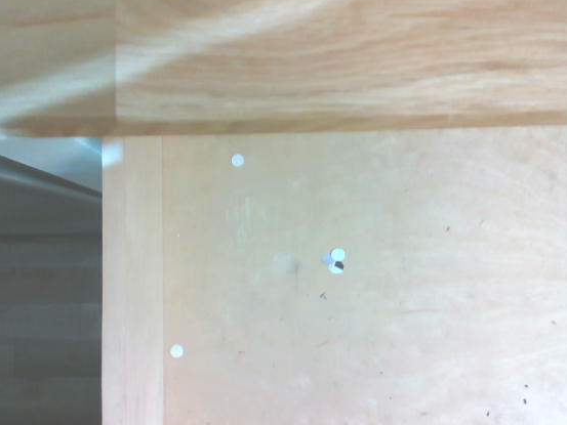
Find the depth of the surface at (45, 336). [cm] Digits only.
127.1
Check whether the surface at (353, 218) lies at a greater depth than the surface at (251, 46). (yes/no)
Yes.
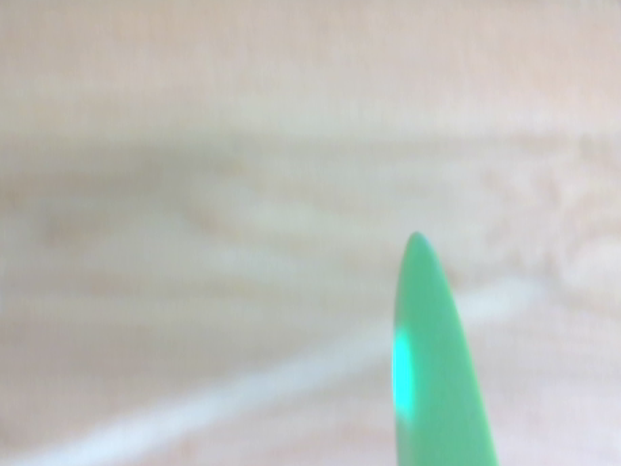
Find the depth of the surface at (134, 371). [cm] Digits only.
28.3
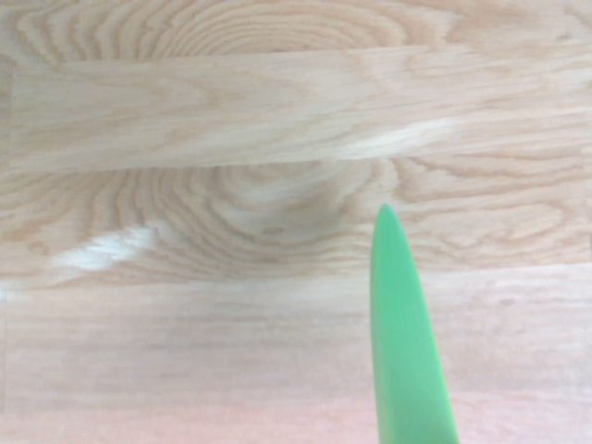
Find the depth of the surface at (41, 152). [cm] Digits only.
24.9
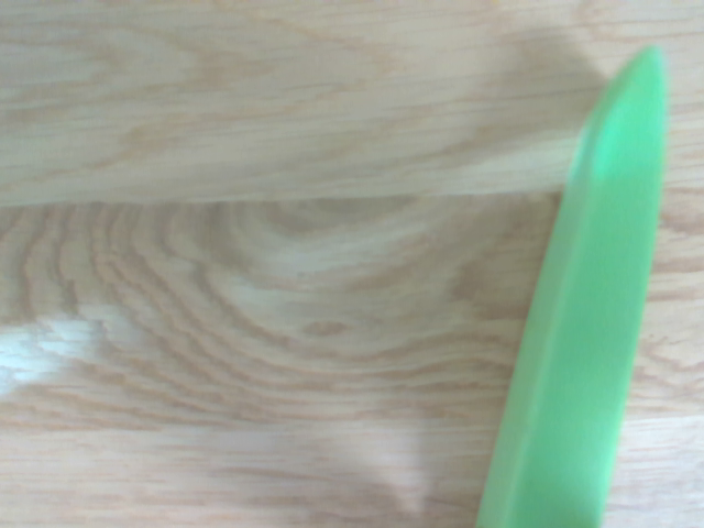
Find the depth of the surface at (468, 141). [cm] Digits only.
15.5
